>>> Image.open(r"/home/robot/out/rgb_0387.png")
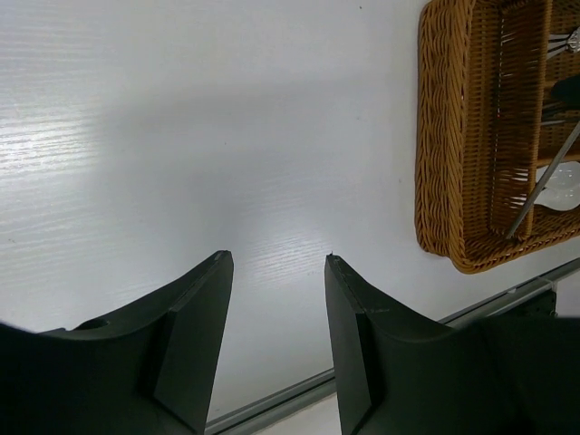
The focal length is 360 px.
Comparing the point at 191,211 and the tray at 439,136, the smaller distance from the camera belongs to the point at 191,211.
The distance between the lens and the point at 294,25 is 30.1 cm.
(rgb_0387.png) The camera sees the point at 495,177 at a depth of 43.3 cm.
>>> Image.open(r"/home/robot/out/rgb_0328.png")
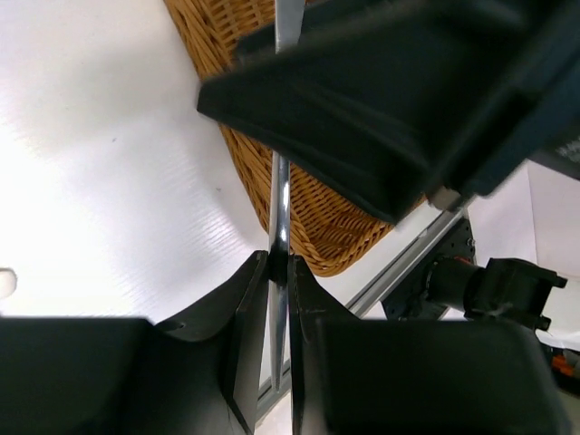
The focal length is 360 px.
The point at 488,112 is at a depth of 8.9 cm.
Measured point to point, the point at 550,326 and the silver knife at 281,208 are 34.7 cm apart.
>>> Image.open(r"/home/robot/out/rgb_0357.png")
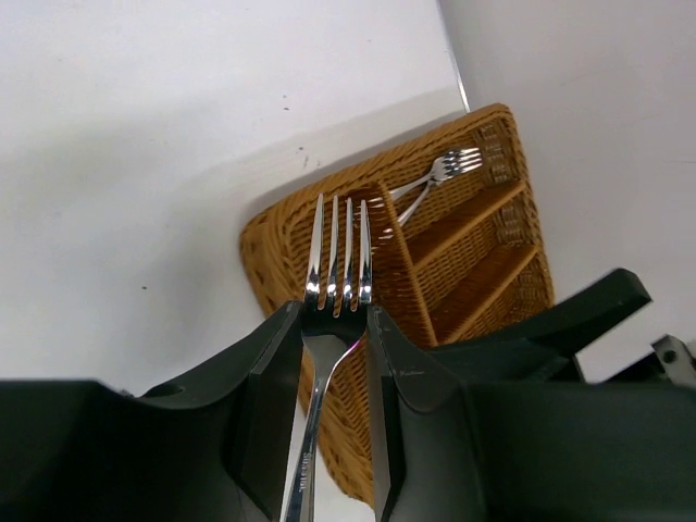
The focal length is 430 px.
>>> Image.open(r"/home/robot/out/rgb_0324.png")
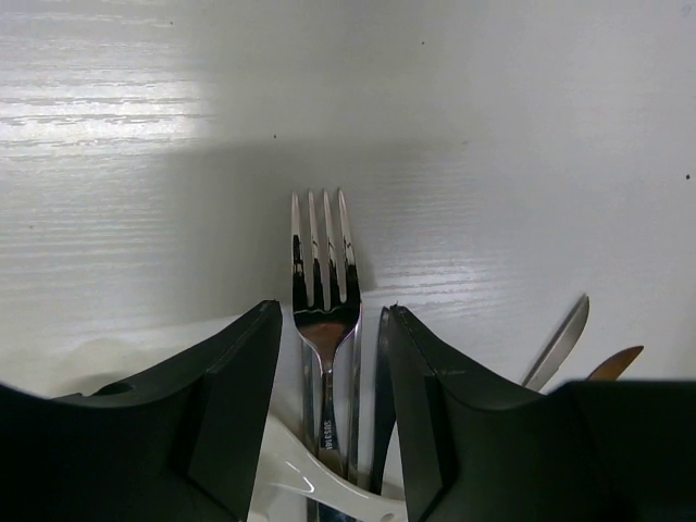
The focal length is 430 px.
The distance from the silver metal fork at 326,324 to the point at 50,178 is 9.5 cm.
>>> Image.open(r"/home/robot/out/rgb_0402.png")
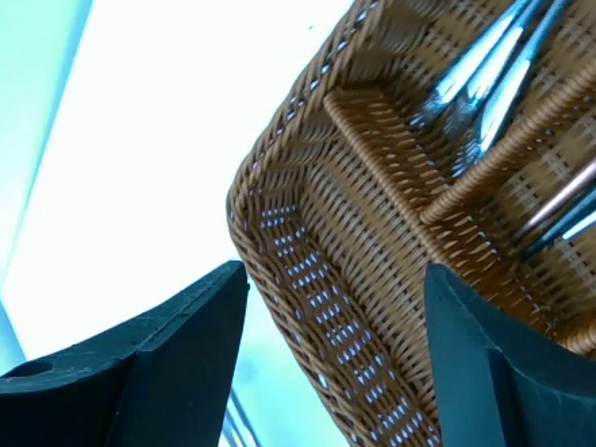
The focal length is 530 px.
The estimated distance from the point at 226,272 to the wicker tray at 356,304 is 23.2 cm.
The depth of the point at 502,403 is 6.9 cm.
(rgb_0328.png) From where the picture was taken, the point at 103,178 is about 24.5 cm away.
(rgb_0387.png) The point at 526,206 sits 40.0 cm from the camera.
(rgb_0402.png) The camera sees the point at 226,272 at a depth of 13.6 cm.
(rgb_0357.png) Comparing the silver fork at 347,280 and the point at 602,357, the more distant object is the point at 602,357.
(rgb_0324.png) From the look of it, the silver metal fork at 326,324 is 14.9 cm from the camera.
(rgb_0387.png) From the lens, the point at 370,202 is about 37.4 cm away.
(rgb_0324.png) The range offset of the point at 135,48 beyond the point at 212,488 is 3.4 cm.
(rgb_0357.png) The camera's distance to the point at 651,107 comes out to 48.7 cm.
